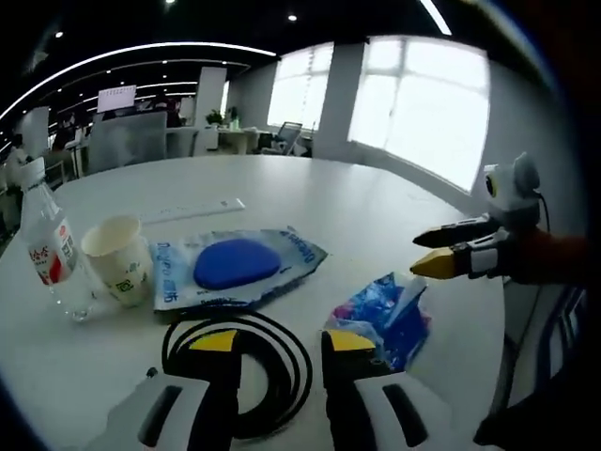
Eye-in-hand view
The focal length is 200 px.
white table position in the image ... 376,202
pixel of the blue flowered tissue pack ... 385,315
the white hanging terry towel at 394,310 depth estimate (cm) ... Can't see any white hanging terry towel
